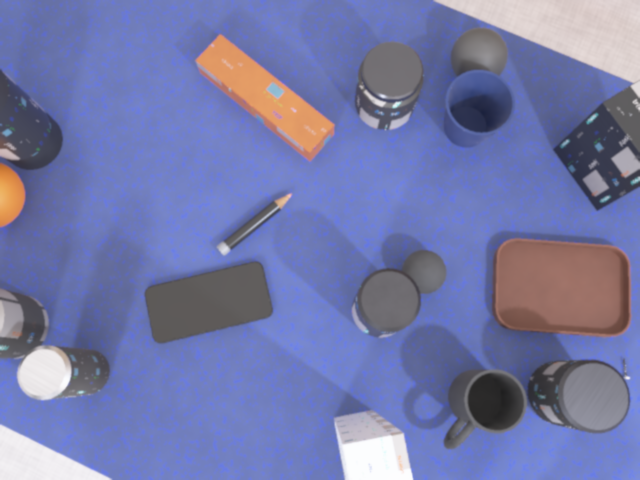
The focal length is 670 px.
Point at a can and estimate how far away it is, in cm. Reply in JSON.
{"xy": [579, 395], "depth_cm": 67.7}
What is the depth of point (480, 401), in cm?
77.9
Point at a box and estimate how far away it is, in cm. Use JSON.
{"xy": [265, 97], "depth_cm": 81.6}
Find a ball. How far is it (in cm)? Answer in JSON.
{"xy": [425, 270], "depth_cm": 76.0}
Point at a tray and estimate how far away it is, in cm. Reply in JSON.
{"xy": [561, 288], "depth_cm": 80.6}
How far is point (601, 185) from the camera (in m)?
0.785
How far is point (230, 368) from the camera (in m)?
0.790
